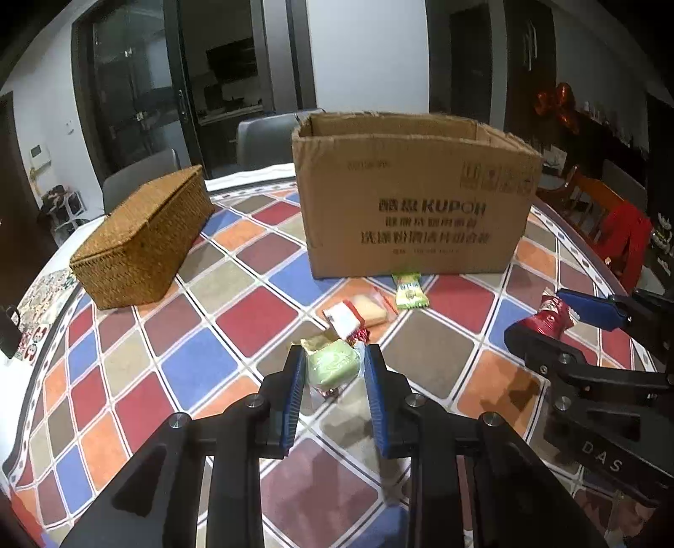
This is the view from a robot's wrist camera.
<question>In terms of distance from the camera, by what margin does the point at <212, 122> exceed the point at <132, 196>?</question>
<answer>2.214 m.</answer>
<question>Figure out the depth difference between the point at <527, 235> and the closer point at <234, 409></question>
<answer>0.251 m.</answer>
<question>How far back from the lens is the point at <189, 430>?</question>
<answer>0.061 m.</answer>
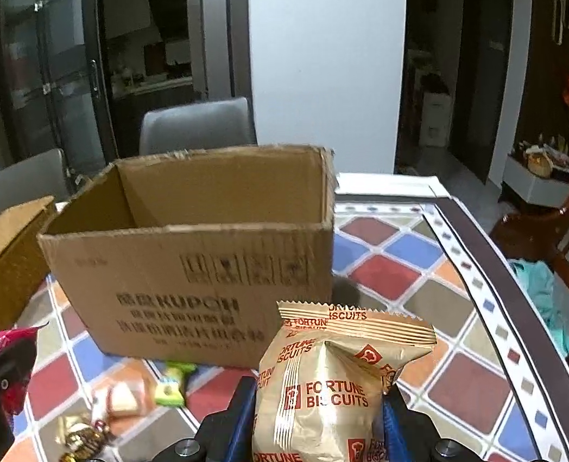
<question>In terms of distance from the camera, by what margin does the point at <316, 101> exceed the point at <392, 344>?</question>
<answer>1.197 m.</answer>
<question>Figure out the depth difference between the point at <354, 280> and the closer point at <136, 244></question>
<answer>0.168 m.</answer>
<question>How far back from the lens is the point at <509, 373>?</question>
<answer>0.243 m.</answer>
